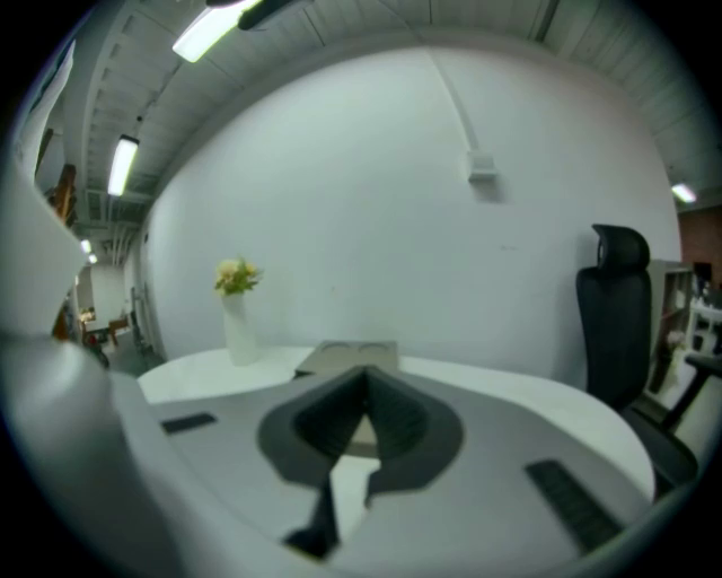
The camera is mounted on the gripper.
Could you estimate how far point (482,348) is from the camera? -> 47.0 centimeters
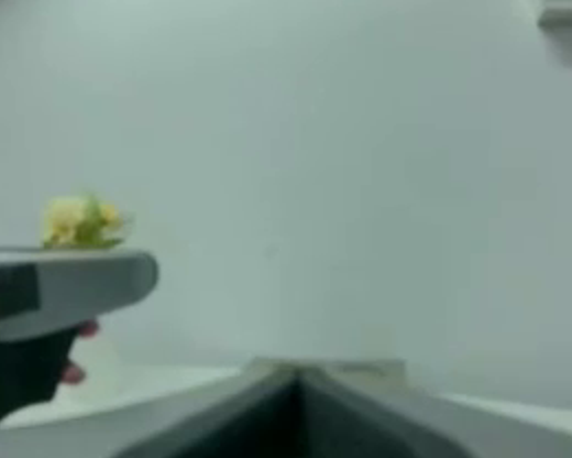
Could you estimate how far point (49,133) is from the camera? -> 83.6 centimeters
